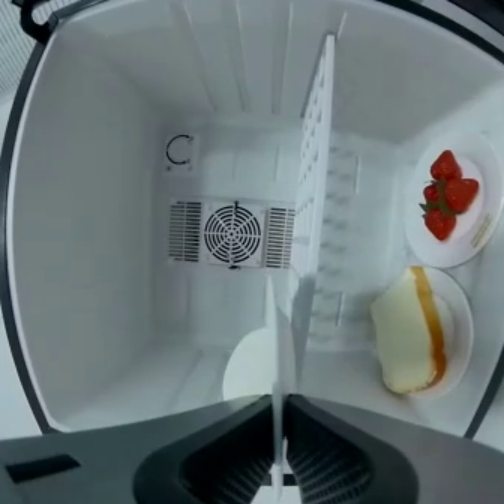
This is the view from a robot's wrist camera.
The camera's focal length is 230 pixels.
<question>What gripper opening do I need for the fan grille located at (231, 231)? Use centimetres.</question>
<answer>Best guess: 8.2 centimetres.</answer>
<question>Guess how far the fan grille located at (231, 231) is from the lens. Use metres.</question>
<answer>Somewhere near 0.306 metres.</answer>
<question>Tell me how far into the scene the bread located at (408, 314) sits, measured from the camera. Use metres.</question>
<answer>0.239 metres, roughly.</answer>
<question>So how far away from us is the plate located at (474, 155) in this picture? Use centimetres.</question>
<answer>It's about 17.3 centimetres away.</answer>
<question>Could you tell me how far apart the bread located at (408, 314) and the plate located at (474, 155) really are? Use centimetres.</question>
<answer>That's roughly 18.7 centimetres.</answer>
